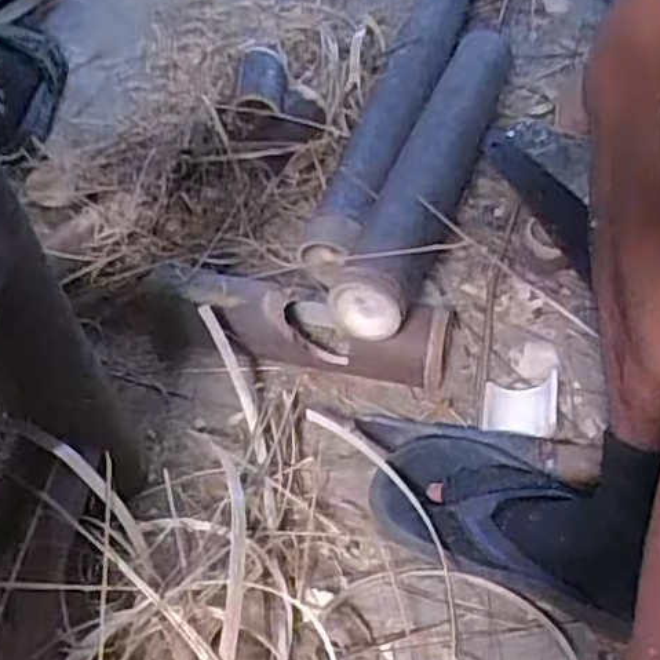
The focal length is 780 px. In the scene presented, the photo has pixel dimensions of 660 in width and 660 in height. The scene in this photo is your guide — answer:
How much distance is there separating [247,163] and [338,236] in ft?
0.47

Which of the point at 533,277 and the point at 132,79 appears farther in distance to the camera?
the point at 132,79

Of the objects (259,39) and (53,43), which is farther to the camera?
(53,43)

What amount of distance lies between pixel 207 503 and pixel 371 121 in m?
0.44

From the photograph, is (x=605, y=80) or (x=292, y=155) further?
(x=292, y=155)

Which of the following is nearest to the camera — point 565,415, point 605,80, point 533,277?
point 605,80

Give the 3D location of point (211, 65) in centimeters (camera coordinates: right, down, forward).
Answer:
(-13.1, -29.3, 91.7)

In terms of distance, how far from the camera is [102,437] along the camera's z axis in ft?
2.41

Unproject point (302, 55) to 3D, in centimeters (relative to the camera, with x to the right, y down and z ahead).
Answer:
(-3.0, -31.1, 93.2)

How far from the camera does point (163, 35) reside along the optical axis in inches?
40.16

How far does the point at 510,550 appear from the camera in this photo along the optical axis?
614 millimetres

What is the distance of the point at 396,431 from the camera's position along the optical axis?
0.73m

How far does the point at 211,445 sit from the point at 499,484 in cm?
26.8

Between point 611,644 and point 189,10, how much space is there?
2.984 feet

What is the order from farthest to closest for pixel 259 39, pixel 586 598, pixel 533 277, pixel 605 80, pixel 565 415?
pixel 259 39 > pixel 533 277 > pixel 565 415 > pixel 586 598 > pixel 605 80

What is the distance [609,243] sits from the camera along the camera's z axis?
0.50 metres

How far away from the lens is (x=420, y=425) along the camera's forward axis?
2.393 feet

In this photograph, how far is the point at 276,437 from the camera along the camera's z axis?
71.6 centimetres

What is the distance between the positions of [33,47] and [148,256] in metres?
0.37

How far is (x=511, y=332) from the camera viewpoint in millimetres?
801

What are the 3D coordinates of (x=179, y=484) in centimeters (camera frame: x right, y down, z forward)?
(-13.4, 13.9, 69.5)

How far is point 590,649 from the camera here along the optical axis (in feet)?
1.96

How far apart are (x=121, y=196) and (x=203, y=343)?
0.19m
